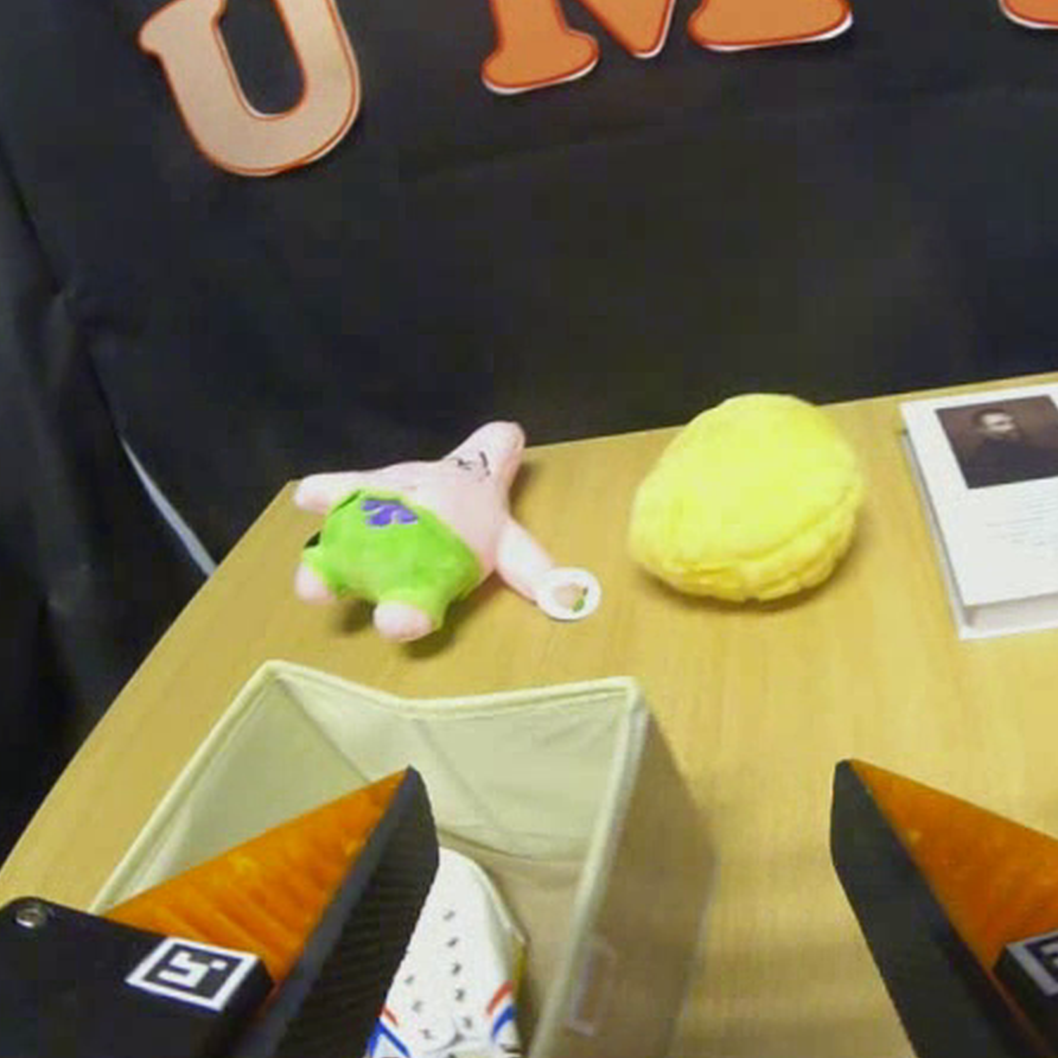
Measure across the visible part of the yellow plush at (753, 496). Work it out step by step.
Real span ~ 14.2 cm
Endpoints: (636, 496), (859, 496)
Apparent span = 859 - 636 = 223 px
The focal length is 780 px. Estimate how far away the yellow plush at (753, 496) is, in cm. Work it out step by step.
Distance from the camera = focal length * real span / apparent span = 780 * 14.2 / 223 = 49.7 cm
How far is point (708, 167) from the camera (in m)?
0.703
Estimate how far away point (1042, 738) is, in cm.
35.0
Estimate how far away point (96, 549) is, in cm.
87.1
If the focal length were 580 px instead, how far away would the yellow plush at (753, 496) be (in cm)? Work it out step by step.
Distance from the camera = focal length * real span / apparent span = 580 * 14.2 / 223 = 36.9 cm
